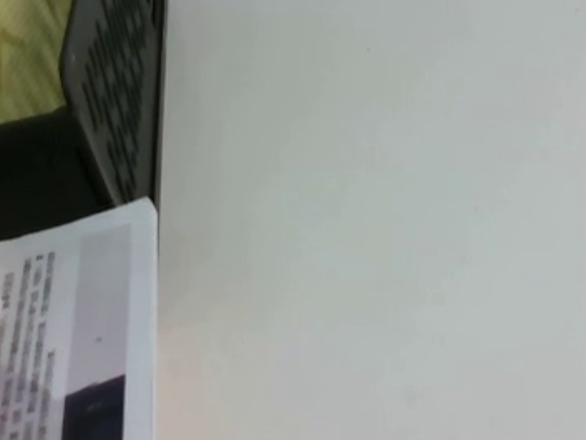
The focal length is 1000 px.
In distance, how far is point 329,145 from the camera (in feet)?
1.411

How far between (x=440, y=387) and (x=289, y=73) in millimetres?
209

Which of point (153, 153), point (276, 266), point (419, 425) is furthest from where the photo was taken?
point (153, 153)

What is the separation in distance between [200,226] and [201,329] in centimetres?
5.9

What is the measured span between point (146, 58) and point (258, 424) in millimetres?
211

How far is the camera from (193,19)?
0.543m

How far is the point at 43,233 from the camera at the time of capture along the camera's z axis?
35.1cm

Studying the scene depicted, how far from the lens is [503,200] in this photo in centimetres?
38.0

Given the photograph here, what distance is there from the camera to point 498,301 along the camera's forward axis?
0.341 m

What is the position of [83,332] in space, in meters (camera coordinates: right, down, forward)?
(-0.065, 0.035, 0.308)

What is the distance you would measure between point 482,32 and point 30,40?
0.665ft

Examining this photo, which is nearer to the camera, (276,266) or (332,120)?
(276,266)

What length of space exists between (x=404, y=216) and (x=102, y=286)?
0.123 m

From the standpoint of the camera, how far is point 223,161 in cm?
43.8

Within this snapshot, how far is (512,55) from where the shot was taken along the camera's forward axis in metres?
0.450

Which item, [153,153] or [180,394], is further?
[153,153]

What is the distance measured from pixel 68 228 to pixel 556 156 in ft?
0.609

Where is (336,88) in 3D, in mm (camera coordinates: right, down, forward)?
(20, -60, 462)

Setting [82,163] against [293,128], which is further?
[293,128]

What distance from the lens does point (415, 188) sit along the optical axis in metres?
0.396

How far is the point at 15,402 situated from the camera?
293 mm

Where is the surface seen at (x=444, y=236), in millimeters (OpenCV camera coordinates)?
(55, 6, 371)

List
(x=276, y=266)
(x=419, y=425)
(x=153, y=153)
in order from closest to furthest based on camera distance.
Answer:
(x=419, y=425) → (x=276, y=266) → (x=153, y=153)
